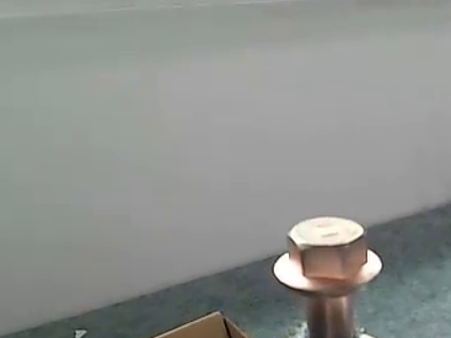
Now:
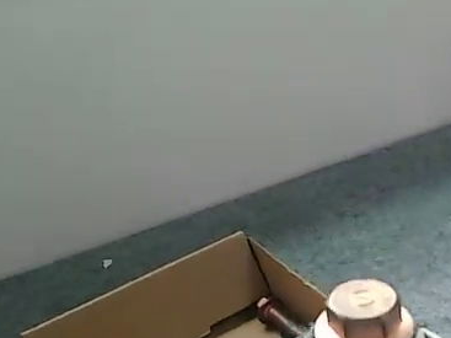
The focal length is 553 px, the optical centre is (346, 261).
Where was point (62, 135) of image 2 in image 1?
[48, 207]
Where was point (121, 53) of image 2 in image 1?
[115, 134]
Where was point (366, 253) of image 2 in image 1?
hidden
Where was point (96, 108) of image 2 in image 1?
[85, 184]
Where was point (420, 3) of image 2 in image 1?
[400, 102]
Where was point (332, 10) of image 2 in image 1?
[318, 105]
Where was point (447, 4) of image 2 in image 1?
[425, 104]
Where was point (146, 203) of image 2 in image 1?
[125, 275]
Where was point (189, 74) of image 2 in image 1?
[179, 156]
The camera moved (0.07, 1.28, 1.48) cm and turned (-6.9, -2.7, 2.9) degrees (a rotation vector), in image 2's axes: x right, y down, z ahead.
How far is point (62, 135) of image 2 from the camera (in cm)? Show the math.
In image 1: (48, 207)
Lens distortion: small
Corrected for the turn = (48, 207) rotated by (6.9, 2.7, -2.9) degrees = (72, 155)
Shift in y = 155 - 135 = 20 px
Pixels from centre = 155 - 261 = -106 px
Depth = (focal length · move down - pixels from centre · move ahead) / shift = (553 · 1.28 - (-106) · 1.48) / 20 = (707.84 - (-156.88)) / 20 = 864.72 / 20 = 43.2 cm
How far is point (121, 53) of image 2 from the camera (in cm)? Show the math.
In image 1: (115, 134)
Lens distortion: small
Corrected for the turn = (115, 134) rotated by (6.9, 2.7, -2.9) degrees = (130, 76)
Shift in y = 76 - 53 = 23 px
Pixels from centre = 76 - 261 = -185 px
Depth = (focal length · move down - pixels from centre · move ahead) / shift = (553 · 1.28 - (-185) · 1.48) / 23 = (707.84 - (-273.8)) / 23 = 981.64 / 23 = 42.7 cm
